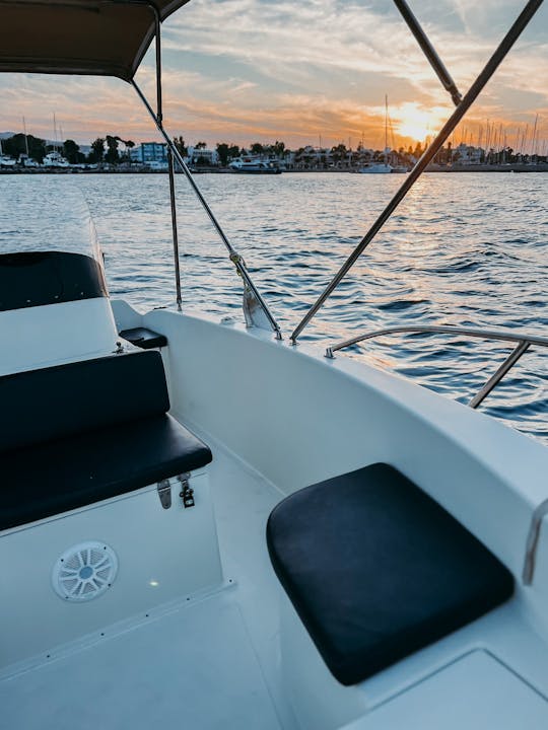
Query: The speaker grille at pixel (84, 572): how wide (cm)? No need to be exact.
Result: 18 cm
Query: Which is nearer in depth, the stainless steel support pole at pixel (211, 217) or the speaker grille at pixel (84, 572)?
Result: The speaker grille
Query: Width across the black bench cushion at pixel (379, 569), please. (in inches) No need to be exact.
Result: 19 in
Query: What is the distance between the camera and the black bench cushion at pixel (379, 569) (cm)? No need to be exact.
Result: 149 cm
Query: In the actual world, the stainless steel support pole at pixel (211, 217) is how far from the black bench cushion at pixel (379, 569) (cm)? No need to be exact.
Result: 145 cm
